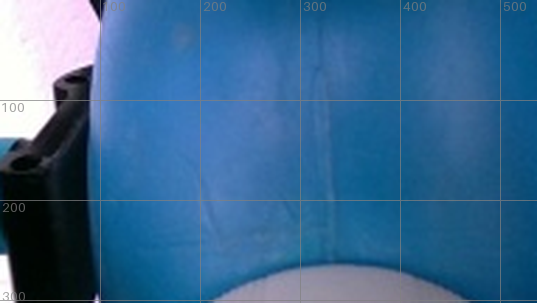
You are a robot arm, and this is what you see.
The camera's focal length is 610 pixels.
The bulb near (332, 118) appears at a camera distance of 7 centimetres.
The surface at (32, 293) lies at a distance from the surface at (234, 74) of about 4 centimetres.
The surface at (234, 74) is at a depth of 7 centimetres.
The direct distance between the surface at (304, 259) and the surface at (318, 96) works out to 2 centimetres.
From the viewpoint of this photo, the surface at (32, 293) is 8 centimetres away.
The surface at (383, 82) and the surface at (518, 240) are 2 centimetres apart.
